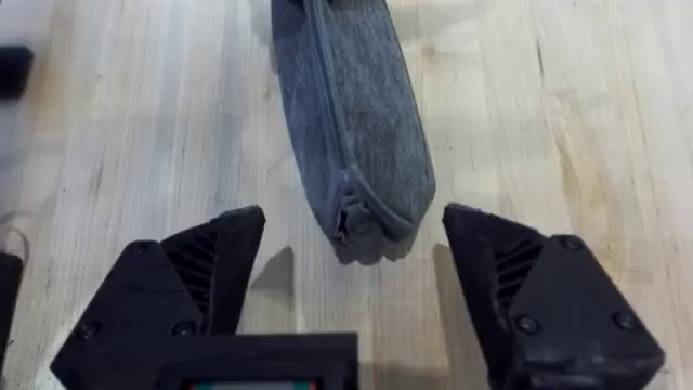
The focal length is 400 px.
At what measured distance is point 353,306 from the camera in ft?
0.85

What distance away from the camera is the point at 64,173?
296mm

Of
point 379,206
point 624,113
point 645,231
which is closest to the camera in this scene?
point 379,206

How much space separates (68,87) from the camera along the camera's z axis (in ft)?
1.04

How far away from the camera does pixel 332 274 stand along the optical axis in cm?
26.6

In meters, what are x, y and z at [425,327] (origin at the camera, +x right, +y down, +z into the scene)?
(0.047, 0.089, 0.254)

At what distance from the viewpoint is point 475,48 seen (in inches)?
12.14

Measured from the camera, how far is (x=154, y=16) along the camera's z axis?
0.33 m

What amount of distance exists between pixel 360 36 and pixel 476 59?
0.384ft

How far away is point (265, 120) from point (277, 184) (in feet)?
0.17

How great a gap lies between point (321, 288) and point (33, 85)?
0.939 feet

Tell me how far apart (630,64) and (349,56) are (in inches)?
8.90

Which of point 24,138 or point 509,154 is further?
point 24,138

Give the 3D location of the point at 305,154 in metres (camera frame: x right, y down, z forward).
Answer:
(-0.028, -0.022, 0.245)

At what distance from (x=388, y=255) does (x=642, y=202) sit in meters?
0.18

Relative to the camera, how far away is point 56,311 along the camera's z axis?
26.8 cm

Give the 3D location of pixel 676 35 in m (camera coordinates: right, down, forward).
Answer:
(0.249, -0.118, 0.303)

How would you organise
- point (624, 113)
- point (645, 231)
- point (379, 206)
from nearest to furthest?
point (379, 206) < point (645, 231) < point (624, 113)

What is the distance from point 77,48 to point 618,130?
1.404 ft

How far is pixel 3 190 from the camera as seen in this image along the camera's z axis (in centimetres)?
29.5

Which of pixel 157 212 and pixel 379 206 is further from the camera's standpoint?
pixel 157 212

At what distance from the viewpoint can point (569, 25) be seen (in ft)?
1.02
